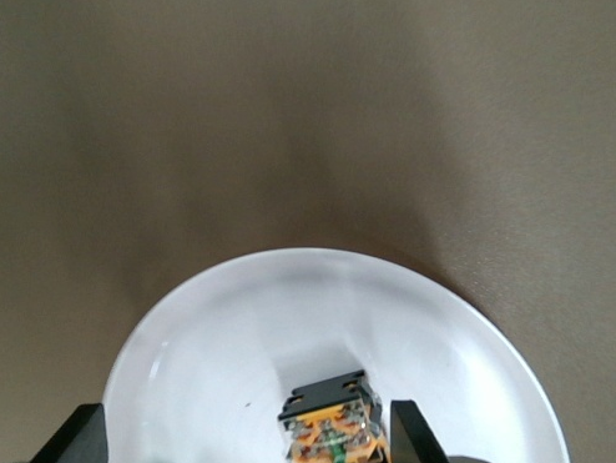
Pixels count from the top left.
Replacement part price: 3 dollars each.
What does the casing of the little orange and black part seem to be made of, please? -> It looks like plastic.
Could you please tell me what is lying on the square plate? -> The plate is round, not square.
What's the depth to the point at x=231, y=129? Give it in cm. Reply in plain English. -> The picture puts the point at x=231, y=129 at a depth of 20 centimetres.
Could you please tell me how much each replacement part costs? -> 3 dollars
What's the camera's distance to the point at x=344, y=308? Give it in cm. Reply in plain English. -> Measured from the camera, the point at x=344, y=308 is 19 centimetres away.
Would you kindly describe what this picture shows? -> A small orange and black component with a clear side sits on a round white plate on a brownish surface, with dark gripper fingers at the bottom edge.
